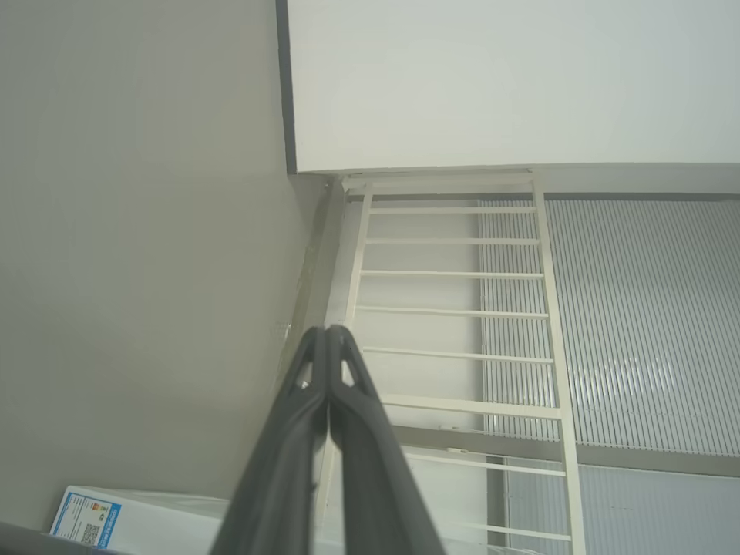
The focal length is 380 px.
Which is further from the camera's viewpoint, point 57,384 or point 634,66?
point 634,66

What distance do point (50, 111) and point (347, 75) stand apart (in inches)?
33.97

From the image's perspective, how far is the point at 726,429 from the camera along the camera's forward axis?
1.301 metres

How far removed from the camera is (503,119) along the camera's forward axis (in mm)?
1181

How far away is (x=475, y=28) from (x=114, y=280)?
1.160 metres

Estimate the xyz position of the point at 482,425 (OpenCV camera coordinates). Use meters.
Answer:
(0.380, 0.504, 1.314)

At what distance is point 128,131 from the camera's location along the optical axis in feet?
2.115

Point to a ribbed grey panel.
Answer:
[684, 323]

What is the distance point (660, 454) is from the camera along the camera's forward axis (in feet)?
4.209

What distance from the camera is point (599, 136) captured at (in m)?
1.164

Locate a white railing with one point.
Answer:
[454,308]

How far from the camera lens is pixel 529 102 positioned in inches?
45.12

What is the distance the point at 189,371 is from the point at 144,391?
0.430ft

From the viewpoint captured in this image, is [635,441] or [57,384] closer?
[57,384]

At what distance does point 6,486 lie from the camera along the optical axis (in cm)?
44.5

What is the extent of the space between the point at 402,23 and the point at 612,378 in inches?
54.50

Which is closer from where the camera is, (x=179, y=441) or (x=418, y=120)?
(x=179, y=441)

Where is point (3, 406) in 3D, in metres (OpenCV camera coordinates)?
(-0.489, 0.174, 0.444)

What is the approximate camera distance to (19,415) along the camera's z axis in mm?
465
